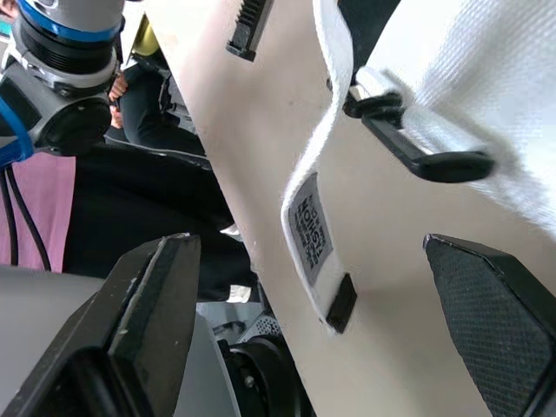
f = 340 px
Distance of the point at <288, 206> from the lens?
10.5 centimetres.
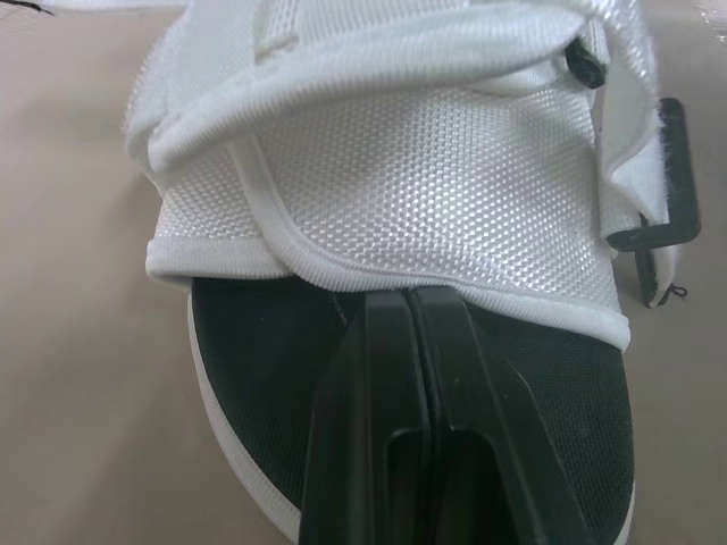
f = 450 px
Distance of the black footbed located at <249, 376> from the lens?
9.1 centimetres.
